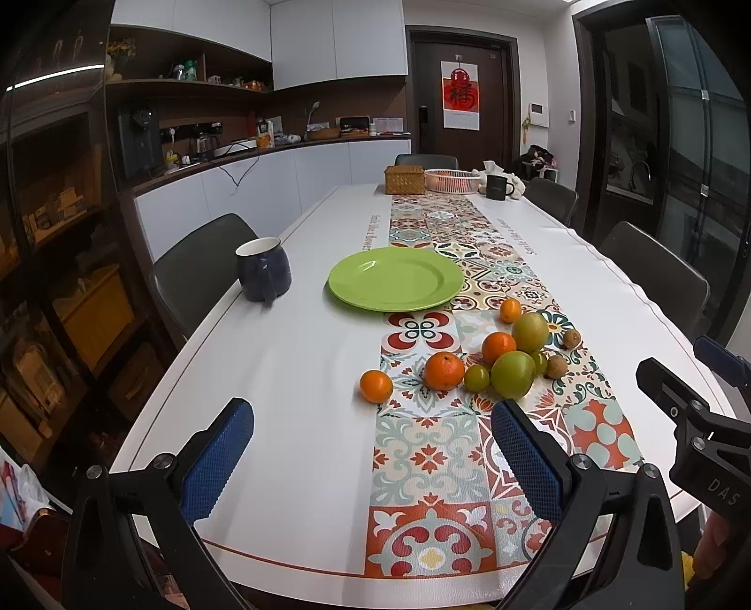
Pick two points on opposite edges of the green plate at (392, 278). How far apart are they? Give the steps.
Real size ≈ 21.7 cm
Edges: (328, 279), (463, 279)
Size in pixels = 463 − 328 = 135 px
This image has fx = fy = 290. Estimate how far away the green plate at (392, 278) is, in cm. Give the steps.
Distance = focal length × real size / size in pixels = 290 × 21.7 / 135 = 46.6 cm
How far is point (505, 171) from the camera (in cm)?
220.3
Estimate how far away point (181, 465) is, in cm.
6.2
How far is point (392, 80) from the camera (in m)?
1.644
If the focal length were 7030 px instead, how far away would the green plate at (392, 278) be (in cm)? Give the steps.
Distance = focal length × real size / size in pixels = 7030 × 21.7 / 135 = 1130.0 cm
